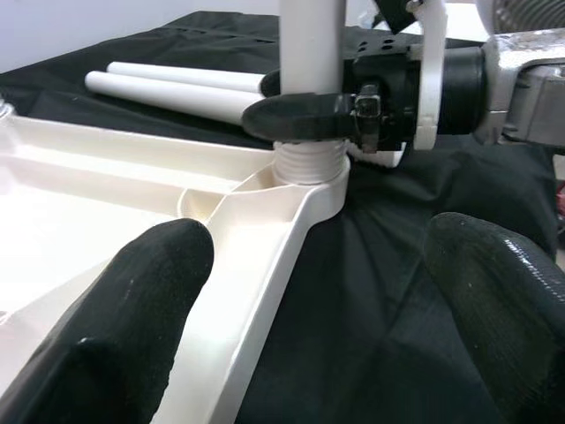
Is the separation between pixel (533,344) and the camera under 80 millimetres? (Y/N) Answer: Y
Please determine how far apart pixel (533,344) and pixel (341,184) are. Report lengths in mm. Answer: about 178 millimetres
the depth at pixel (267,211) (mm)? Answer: about 220 millimetres
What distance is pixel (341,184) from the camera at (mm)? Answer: about 234 millimetres
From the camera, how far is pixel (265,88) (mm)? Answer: about 237 millimetres
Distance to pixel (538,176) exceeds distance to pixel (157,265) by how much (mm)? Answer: about 193 millimetres
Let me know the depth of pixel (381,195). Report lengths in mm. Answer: about 265 millimetres
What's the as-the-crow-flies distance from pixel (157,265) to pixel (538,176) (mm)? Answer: about 291 millimetres
